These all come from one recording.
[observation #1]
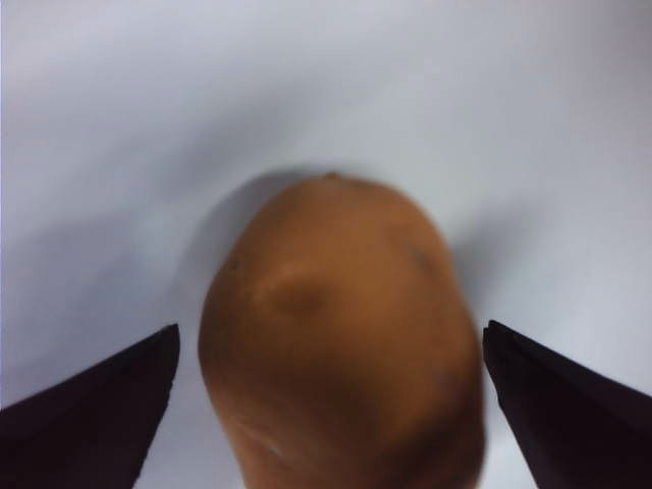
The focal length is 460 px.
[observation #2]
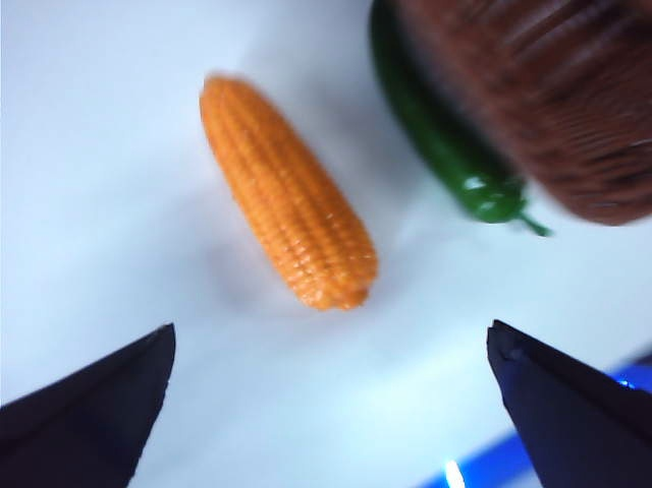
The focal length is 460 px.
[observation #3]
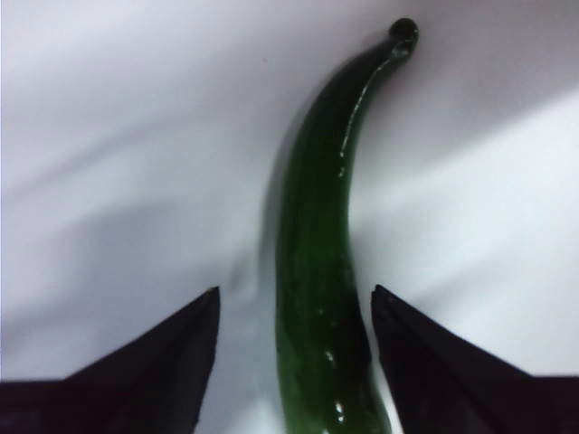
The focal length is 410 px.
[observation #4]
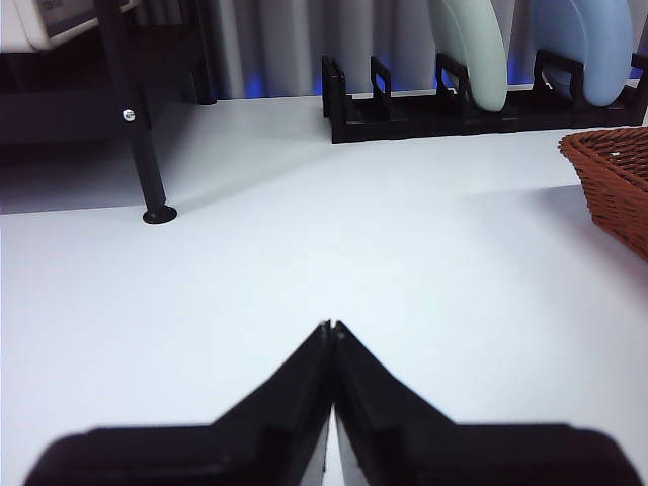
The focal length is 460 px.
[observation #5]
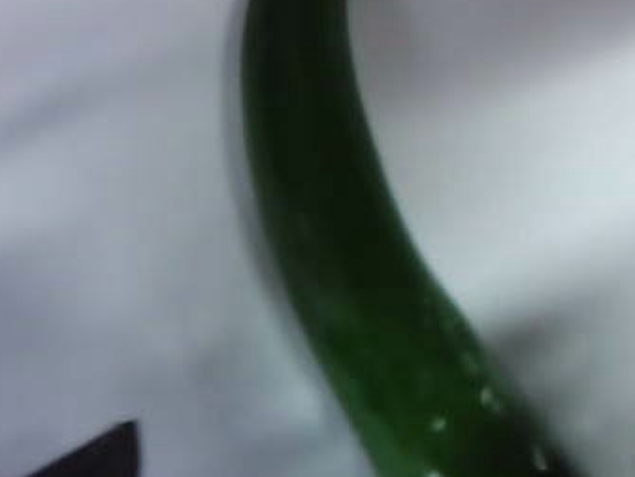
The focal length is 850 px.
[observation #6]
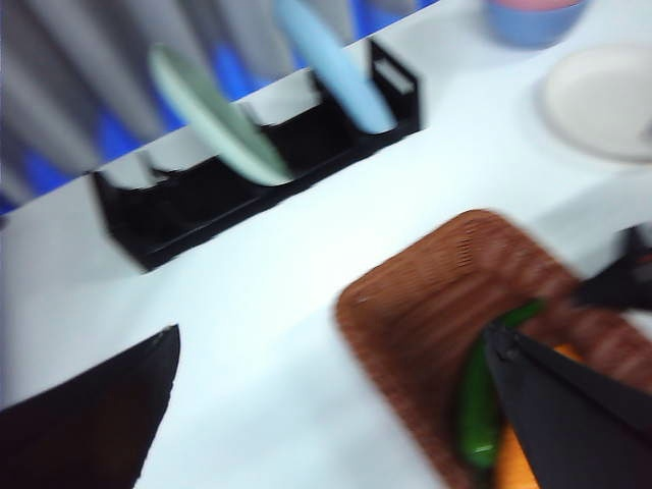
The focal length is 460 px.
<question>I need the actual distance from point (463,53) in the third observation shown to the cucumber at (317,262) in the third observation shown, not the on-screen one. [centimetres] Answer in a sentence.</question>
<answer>A string stretched from point (463,53) in the third observation shown to the cucumber at (317,262) in the third observation shown would measure 10.3 cm.</answer>
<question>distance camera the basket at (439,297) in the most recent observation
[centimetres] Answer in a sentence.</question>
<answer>Seen from the camera, the basket at (439,297) in the most recent observation lies at a depth of 47.4 cm.</answer>
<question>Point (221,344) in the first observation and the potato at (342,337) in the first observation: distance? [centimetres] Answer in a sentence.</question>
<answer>From point (221,344) in the first observation to the potato at (342,337) in the first observation it is 3.2 cm.</answer>
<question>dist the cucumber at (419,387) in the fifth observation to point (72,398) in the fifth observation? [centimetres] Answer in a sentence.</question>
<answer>The distance from the cucumber at (419,387) in the fifth observation to point (72,398) in the fifth observation is 6.6 cm.</answer>
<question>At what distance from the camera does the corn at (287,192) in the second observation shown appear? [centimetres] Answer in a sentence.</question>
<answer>Relative to the camera, the corn at (287,192) in the second observation shown sits at a depth of 20.7 cm.</answer>
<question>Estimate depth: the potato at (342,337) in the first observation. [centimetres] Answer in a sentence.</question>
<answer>The camera sees the potato at (342,337) in the first observation at a depth of 11.1 cm.</answer>
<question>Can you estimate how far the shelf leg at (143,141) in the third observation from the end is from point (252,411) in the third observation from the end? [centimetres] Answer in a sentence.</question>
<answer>The 3D distance between point (252,411) in the third observation from the end and the shelf leg at (143,141) in the third observation from the end comes to 32.9 cm.</answer>
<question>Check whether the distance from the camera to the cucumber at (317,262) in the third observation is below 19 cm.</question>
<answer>Yep.</answer>
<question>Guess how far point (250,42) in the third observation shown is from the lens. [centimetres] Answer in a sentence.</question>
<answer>Point (250,42) in the third observation shown has a depth from the camera of 15.2 cm.</answer>
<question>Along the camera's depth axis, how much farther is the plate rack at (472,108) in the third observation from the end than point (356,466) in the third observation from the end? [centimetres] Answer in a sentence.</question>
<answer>The plate rack at (472,108) in the third observation from the end sits deeper in the scene than point (356,466) in the third observation from the end, by 48.0 cm.</answer>
